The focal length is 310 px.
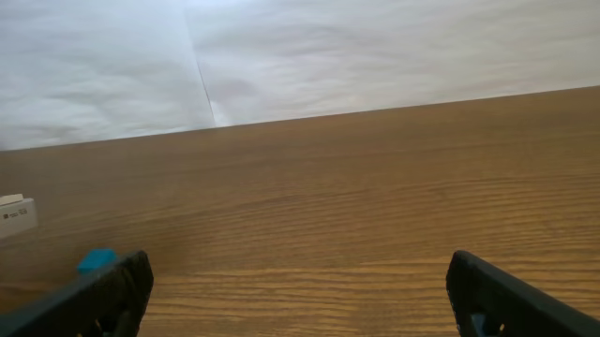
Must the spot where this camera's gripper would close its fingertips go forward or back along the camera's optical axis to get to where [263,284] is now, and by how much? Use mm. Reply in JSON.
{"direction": "forward", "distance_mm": 206}

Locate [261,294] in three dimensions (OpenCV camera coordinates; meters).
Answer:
(-0.037, 0.119, 0.296)

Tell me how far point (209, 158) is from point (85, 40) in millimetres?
331

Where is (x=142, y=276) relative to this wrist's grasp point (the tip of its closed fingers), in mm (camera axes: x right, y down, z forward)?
(-49, 2, -4)

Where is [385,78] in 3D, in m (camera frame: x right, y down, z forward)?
(0.167, -0.180, 0.588)

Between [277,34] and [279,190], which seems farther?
[277,34]

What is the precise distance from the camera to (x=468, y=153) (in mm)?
449

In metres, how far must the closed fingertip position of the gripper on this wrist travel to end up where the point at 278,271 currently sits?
0.23

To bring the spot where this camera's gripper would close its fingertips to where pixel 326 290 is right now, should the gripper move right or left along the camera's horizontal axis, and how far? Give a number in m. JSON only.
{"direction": "right", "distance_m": 0.026}

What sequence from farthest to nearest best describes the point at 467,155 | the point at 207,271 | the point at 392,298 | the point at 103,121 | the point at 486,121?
the point at 103,121, the point at 486,121, the point at 467,155, the point at 207,271, the point at 392,298

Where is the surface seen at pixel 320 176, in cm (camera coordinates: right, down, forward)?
(3.1, 0.7, 45.3)

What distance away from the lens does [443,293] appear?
0.27 metres

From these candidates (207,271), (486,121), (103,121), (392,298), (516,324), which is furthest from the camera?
(103,121)

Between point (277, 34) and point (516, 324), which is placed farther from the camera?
point (277, 34)

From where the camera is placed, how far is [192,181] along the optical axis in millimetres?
492

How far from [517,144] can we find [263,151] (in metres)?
0.40

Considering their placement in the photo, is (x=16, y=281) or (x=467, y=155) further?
(x=467, y=155)

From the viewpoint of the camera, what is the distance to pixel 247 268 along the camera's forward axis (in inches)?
12.84

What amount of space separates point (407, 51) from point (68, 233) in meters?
0.61

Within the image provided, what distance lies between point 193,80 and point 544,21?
0.64 metres

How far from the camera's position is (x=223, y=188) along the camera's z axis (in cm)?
46.2

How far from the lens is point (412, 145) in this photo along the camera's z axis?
19.34 inches

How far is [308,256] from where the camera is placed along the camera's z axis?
0.33 metres

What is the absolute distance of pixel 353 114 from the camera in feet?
2.04

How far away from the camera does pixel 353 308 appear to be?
27.0 centimetres

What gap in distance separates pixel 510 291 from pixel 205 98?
635 mm

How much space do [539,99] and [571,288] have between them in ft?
1.46
